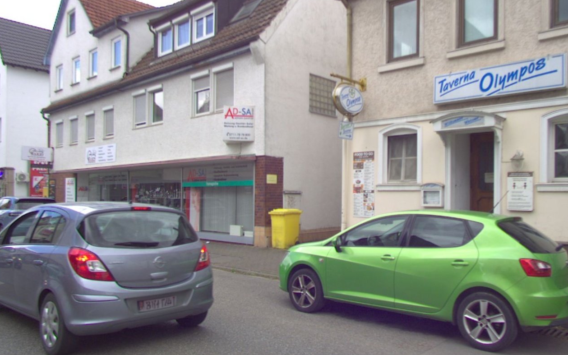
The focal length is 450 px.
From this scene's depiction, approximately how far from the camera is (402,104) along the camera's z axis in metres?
9.88

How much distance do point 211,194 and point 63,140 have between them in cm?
1230

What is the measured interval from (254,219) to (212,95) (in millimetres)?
4273

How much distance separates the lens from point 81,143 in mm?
21970

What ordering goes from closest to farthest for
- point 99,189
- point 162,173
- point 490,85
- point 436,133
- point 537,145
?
point 537,145
point 490,85
point 436,133
point 162,173
point 99,189

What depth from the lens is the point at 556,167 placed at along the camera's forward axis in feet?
25.8

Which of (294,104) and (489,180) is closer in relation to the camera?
(489,180)

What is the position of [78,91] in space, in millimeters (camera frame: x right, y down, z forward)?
(-9944, -4041, 22533)

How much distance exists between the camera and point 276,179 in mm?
13155

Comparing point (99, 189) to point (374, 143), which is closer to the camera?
point (374, 143)

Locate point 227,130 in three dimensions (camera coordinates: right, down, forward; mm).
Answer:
(-1630, -1314, 13215)

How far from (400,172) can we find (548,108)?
3.22 m

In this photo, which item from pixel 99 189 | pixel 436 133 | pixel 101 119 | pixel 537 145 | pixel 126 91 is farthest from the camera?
pixel 99 189

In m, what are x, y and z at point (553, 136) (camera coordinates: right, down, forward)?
(4.86, -0.72, 7.88)

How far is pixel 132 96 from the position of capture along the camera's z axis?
18.6 metres

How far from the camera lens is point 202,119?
1503cm

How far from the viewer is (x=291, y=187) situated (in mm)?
13607

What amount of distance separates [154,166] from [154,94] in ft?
9.17

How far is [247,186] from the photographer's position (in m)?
13.9

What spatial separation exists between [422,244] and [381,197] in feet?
16.6

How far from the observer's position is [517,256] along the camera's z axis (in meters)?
4.34

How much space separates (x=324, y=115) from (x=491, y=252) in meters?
10.7

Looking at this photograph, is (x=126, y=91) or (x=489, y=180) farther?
(x=126, y=91)
